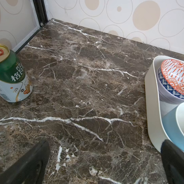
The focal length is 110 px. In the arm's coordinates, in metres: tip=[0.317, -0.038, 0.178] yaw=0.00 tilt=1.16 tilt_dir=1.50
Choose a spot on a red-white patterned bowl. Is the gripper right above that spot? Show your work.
Red-white patterned bowl: at (181, 79)
Going straight down, the gripper lands at: (88, 168)
Offset right in the image ≈ 0.256 m
Offset up in the image ≈ 0.202 m
Image right, in the arm's axes = (cos(yaw), sin(yaw)) = (cos(0.00), sin(0.00)) = (1.000, 0.000)
Image up, in the arm's axes = (-sin(yaw), cos(yaw)) = (0.000, 1.000)
Move = offset right × image right + offset up × image up = 0.256 × (1.000, 0.000) + 0.202 × (0.000, 1.000) = (0.256, 0.202) m
Target = tip + move = (0.317, -0.038) + (0.256, 0.202) = (0.573, 0.164) m
Length of the move = √(0.256² + 0.202²) = 0.326 m
Lined up (within 0.02 m)? 0.326 ≥ 0.02, so no
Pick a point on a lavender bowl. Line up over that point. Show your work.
Lavender bowl: at (165, 93)
Going straight down, the gripper lands at: (88, 168)
Offset right in the image ≈ 0.180 m
Offset up in the image ≈ 0.142 m
Image right, in the arm's axes = (cos(yaw), sin(yaw)) = (cos(0.00), sin(0.00)) = (1.000, 0.000)
Image up, in the arm's axes = (-sin(yaw), cos(yaw)) = (0.000, 1.000)
Move = offset right × image right + offset up × image up = 0.180 × (1.000, 0.000) + 0.142 × (0.000, 1.000) = (0.180, 0.142) m
Target = tip + move = (0.317, -0.038) + (0.180, 0.142) = (0.497, 0.104) m
Length of the move = √(0.180² + 0.142²) = 0.229 m
Lined up before the move (within 0.02 m)? 0.229 ≥ 0.02, so no
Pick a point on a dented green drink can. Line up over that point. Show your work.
Dented green drink can: at (3, 72)
Going straight down, the gripper lands at: (88, 168)
Offset right in the image ≈ -0.168 m
Offset up in the image ≈ 0.121 m
Image right, in the arm's axes = (cos(yaw), sin(yaw)) = (cos(0.00), sin(0.00)) = (1.000, 0.000)
Image up, in the arm's axes = (-sin(yaw), cos(yaw)) = (0.000, 1.000)
Move = offset right × image right + offset up × image up = -0.168 × (1.000, 0.000) + 0.121 × (0.000, 1.000) = (-0.168, 0.121) m
Target = tip + move = (0.317, -0.038) + (-0.168, 0.121) = (0.149, 0.083) m
Length of the move = √((-0.168)² + 0.121²) = 0.207 m
Lined up before the move (within 0.02 m)? 0.207 ≥ 0.02, so no
